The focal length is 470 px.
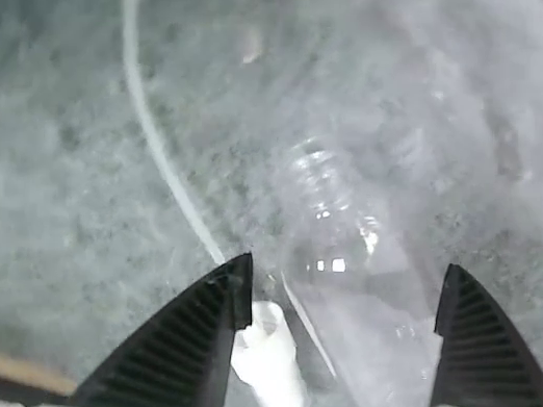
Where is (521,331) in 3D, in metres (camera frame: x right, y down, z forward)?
(0.095, 0.049, 0.173)

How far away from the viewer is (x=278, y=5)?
0.418ft

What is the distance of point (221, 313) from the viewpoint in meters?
0.109

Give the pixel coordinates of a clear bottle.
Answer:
(361, 333)

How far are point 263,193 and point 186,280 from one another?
0.045 meters

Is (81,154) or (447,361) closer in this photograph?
(447,361)

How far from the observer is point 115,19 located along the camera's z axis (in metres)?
0.132

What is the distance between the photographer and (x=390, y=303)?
6.68 inches

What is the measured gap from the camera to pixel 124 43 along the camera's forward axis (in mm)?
135

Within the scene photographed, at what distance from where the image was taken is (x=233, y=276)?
12.0 cm

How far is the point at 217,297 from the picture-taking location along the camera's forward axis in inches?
4.45

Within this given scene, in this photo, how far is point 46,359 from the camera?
0.191 meters

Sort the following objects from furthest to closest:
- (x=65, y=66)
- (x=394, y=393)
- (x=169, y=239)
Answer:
(x=394, y=393), (x=169, y=239), (x=65, y=66)

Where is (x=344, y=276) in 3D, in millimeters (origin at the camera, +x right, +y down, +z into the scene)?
(26, 26, 165)

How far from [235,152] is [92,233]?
2.29 inches

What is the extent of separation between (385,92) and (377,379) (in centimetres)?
11.5

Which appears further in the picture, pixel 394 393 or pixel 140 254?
pixel 394 393

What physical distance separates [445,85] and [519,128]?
0.028 meters
